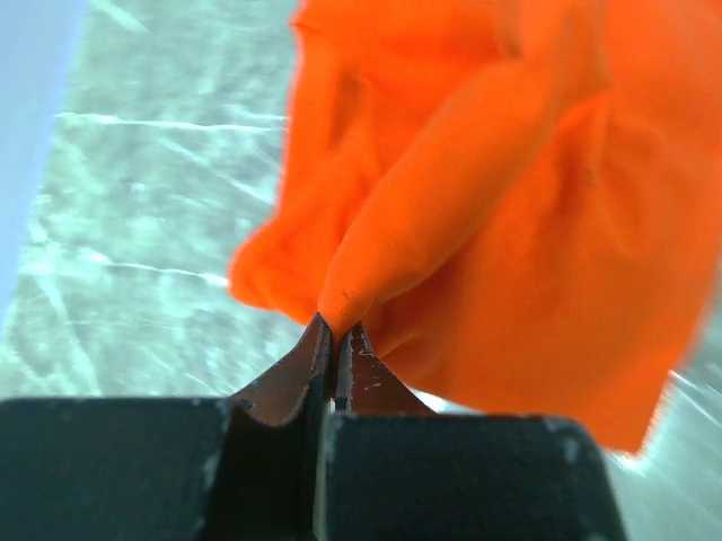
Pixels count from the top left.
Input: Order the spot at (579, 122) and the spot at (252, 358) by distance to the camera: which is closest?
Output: The spot at (579, 122).
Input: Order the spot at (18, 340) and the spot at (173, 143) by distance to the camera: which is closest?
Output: The spot at (173, 143).
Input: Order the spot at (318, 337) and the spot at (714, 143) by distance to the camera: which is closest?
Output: The spot at (318, 337).
